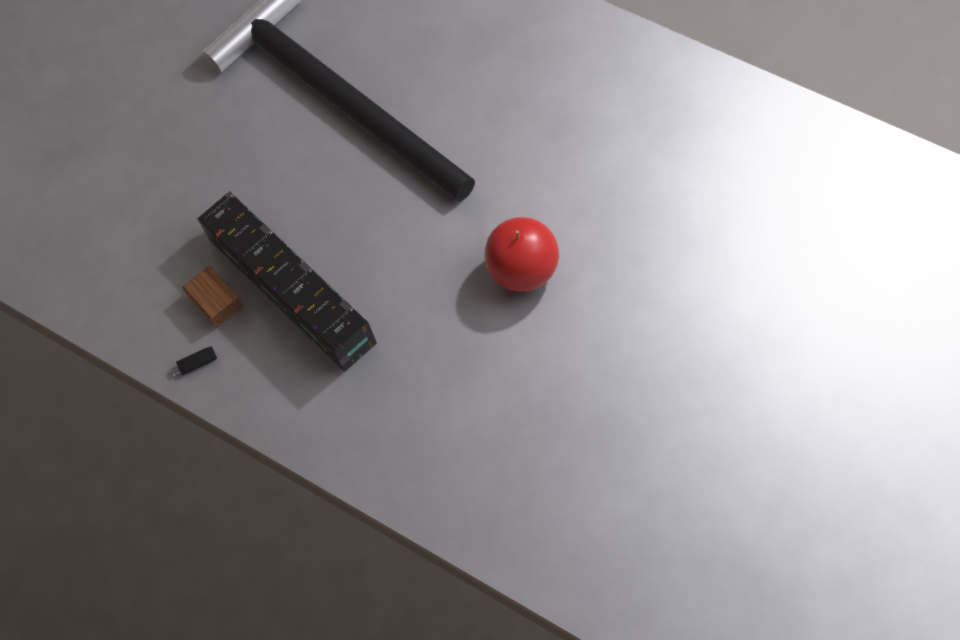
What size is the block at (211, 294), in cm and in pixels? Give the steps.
True span ≈ 4.8 cm
Endpoints: (195, 276), (230, 316)
Span in the image = sqrt((230 - 195)^2 + (316 - 276)^2) = 53 px
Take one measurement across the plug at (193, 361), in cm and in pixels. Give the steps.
True span ≈ 4.1 cm
Endpoints: (172, 371), (214, 352)
Span in the image = sqrt((214 - 172)^2 + (371 - 352)^2) = 46 px
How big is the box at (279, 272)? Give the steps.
True span ≈ 19.5 cm
Endpoints: (211, 206), (363, 354)
Span in the image = sqrt((363 - 211)^2 + (354 - 206)^2) = 212 px
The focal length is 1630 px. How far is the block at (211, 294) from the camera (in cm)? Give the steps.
Distance from the camera = focal length * true span / span in the image = 1630 * 4.8 / 53 = 147.6 cm
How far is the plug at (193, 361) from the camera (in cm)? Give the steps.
Distance from the camera = focal length * true span / span in the image = 1630 * 4.1 / 46 = 145.3 cm
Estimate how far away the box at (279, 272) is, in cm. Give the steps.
Distance from the camera = focal length * true span / span in the image = 1630 * 19.5 / 212 = 149.9 cm
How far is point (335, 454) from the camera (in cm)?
137.9
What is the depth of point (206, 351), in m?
1.428
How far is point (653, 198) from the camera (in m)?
1.450
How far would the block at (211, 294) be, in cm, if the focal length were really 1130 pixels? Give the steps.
Distance from the camera = focal length * true span / span in the image = 1130 * 4.8 / 53 = 102.3 cm
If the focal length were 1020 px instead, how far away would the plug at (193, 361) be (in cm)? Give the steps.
Distance from the camera = focal length * true span / span in the image = 1020 * 4.1 / 46 = 90.9 cm
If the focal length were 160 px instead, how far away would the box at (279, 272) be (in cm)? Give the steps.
Distance from the camera = focal length * true span / span in the image = 160 * 19.5 / 212 = 14.7 cm
